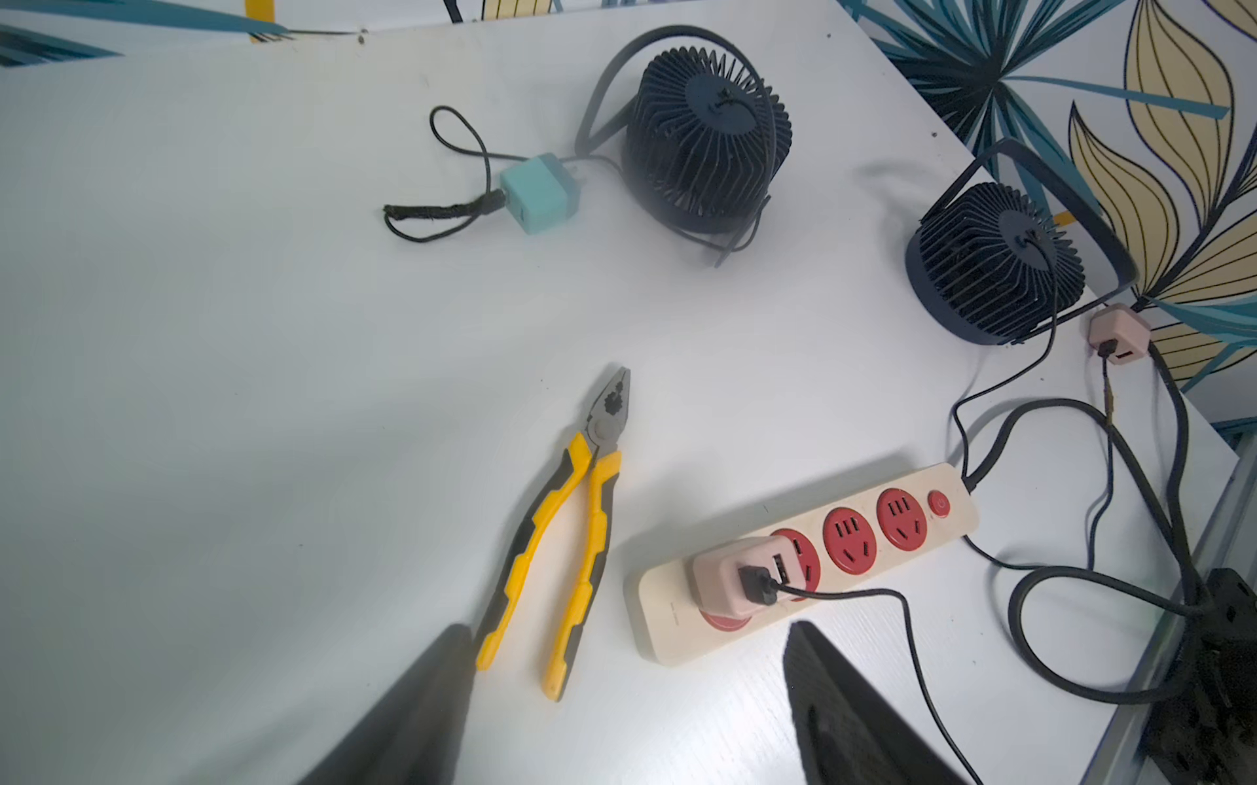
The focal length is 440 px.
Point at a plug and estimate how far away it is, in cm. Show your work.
Location: (735, 574)
Opposite edges: (696, 596), (797, 556)
Span in pixels = √((797 - 696)² + (596 - 556)²) = 109 px
Real span ≈ 5.1 cm
Depth = focal length × real span / span in pixels = 440 × 5.1 / 109 = 20.6 cm
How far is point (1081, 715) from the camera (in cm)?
30.0
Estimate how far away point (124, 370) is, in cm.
22.9
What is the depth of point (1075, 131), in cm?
49.5
